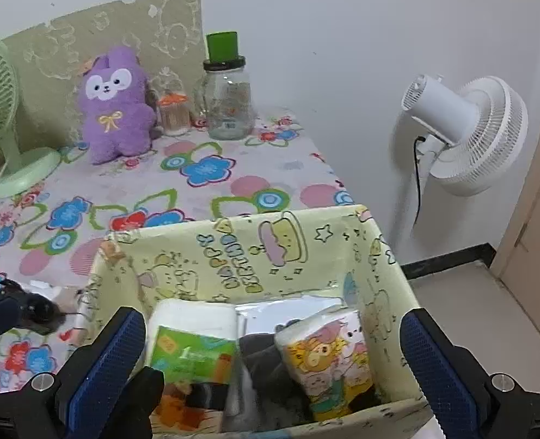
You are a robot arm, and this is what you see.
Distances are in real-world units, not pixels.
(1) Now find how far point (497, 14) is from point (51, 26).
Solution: 1.076 m.
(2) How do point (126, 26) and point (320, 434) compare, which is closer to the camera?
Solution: Point (320, 434).
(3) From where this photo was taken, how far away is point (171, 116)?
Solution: 0.593 m.
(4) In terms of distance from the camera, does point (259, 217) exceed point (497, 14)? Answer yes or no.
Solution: No.
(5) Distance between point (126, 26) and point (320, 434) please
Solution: 0.702 m.
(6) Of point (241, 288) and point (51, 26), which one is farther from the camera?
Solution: Point (51, 26).
